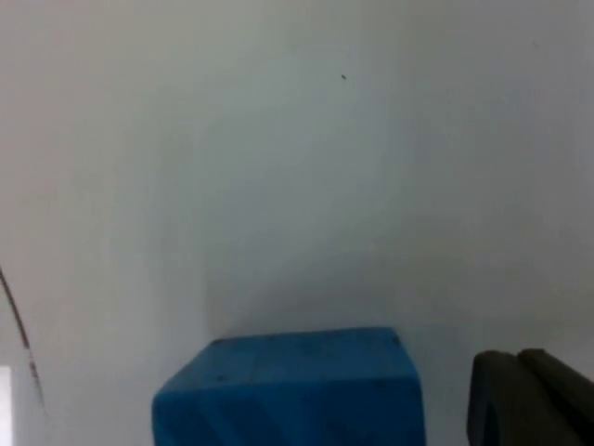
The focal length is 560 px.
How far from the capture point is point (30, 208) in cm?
16.3

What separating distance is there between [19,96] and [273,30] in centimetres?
7.5

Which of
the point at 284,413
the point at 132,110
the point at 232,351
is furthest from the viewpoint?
the point at 132,110

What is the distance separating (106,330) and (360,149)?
0.087 meters

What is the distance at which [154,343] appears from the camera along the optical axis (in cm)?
16.0

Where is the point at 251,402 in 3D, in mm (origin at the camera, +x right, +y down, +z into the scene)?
(-8, 30, 104)

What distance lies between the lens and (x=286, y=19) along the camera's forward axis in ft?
0.509

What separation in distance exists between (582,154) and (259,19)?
9.3cm

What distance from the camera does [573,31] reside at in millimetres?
148

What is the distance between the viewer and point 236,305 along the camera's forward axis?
0.516ft

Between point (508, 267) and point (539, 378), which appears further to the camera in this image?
point (508, 267)

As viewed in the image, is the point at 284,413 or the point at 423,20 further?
the point at 423,20

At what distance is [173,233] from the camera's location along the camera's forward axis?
0.159m

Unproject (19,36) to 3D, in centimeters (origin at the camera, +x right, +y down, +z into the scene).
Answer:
(-7.9, -5.8, 16.3)

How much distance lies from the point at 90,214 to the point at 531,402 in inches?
4.83

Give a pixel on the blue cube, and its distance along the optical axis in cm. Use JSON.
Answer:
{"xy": [292, 391], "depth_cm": 10.4}

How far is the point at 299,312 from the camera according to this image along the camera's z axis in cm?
15.5

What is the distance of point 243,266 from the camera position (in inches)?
6.17
